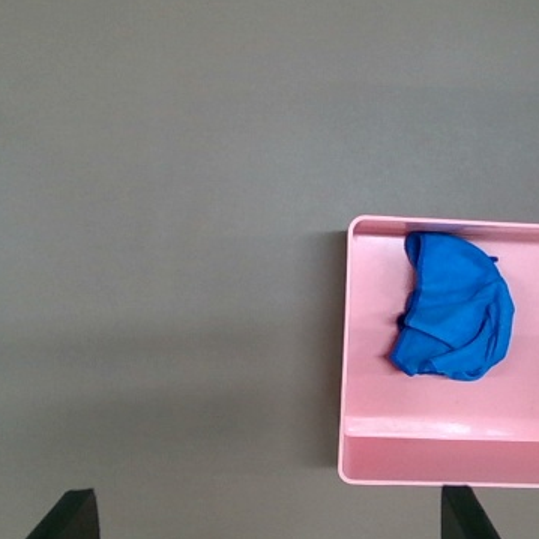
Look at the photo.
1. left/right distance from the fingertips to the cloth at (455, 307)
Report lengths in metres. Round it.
0.16 metres right
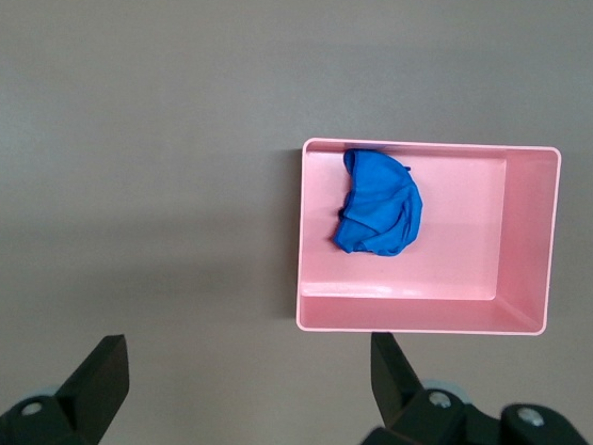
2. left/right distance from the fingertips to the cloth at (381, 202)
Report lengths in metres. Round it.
0.16 metres right
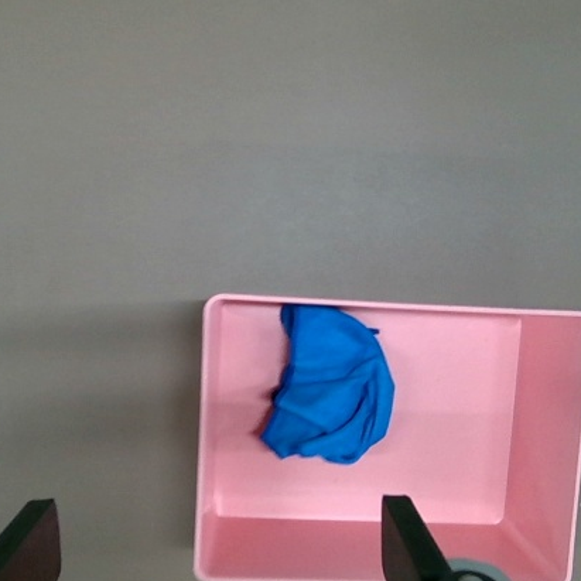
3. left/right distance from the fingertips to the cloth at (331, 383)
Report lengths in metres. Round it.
0.08 metres right
